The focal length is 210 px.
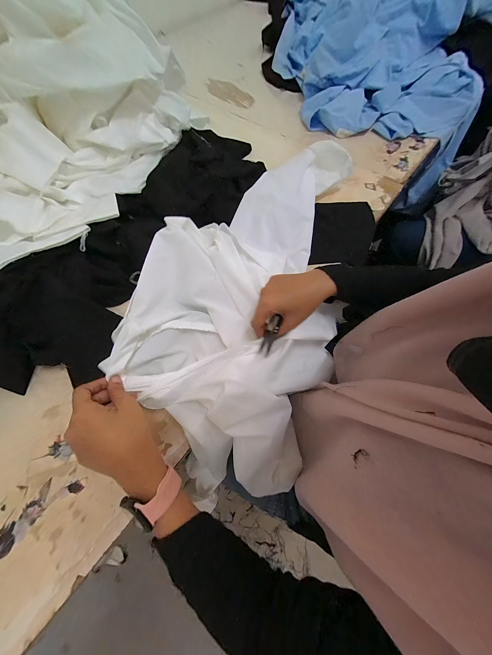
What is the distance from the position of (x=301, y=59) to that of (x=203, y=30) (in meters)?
0.503

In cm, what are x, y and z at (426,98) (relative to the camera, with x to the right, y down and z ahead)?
(47.6, -60.4, 56.1)

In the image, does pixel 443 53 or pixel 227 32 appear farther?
pixel 227 32

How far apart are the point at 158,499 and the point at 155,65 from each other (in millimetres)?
732

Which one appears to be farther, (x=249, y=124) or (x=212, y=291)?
(x=249, y=124)

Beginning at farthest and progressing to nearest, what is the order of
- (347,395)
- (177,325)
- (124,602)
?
(124,602) > (177,325) > (347,395)

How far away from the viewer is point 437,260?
708 millimetres

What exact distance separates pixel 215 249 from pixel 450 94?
783 mm

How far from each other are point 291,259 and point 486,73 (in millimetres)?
1051

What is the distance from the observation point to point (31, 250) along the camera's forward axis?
1.220 feet

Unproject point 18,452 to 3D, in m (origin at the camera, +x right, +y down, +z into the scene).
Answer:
(-0.340, 0.186, 0.318)

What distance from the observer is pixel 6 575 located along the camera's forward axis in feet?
0.854

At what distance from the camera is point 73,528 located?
281 millimetres

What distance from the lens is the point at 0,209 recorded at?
1.273ft

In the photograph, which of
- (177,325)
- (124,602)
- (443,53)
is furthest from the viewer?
(443,53)

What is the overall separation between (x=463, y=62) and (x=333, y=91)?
1.030 ft

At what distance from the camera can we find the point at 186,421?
12.24 inches

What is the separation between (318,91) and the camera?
607 millimetres

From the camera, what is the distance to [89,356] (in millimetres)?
371

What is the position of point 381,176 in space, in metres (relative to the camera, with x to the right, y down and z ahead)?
(0.331, -0.369, 0.519)

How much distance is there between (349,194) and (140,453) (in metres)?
0.634

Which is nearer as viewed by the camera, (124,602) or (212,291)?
(212,291)

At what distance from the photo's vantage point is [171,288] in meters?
0.336
